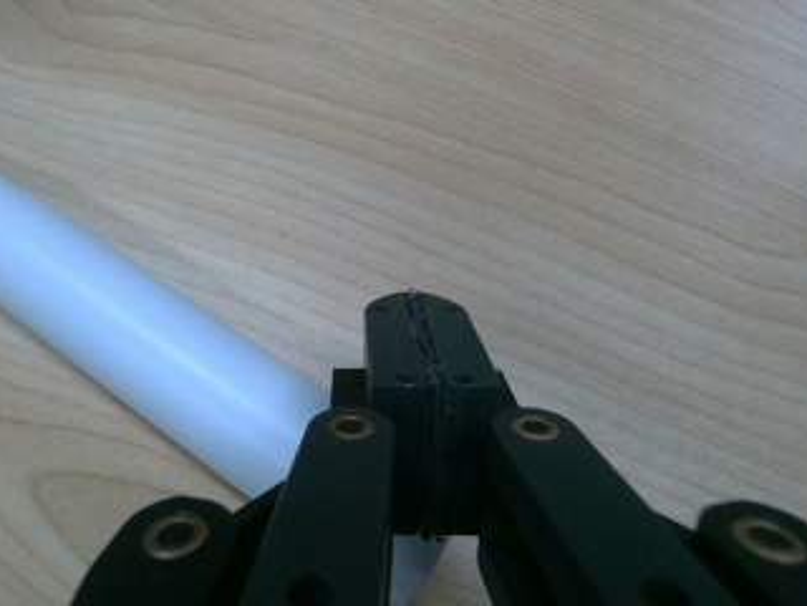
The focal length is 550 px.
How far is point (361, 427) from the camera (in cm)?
7.3
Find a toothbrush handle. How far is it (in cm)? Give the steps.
Pixel: (97, 324)
Opposite edges: (31, 326), (92, 237)
Size in pixels = √((92 − 31)² + (326 − 237)²) = 108 px
Real size ≈ 2.5 cm
Distance = focal length × real size ÷ size in pixels = 550 × 2.5 ÷ 108 = 12.7 cm
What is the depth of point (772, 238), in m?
0.14
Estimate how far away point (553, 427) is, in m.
0.07
